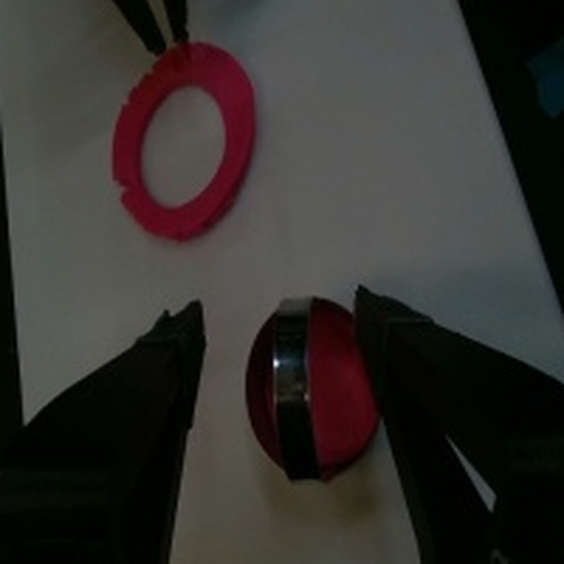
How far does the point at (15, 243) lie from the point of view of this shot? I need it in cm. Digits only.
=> 26.3
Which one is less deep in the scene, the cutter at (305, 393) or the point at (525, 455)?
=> point at (525, 455)
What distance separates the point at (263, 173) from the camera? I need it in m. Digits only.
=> 0.231
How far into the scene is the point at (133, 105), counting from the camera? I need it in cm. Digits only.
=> 25.4
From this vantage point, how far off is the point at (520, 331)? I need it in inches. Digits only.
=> 7.6
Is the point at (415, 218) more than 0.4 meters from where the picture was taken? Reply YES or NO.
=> NO
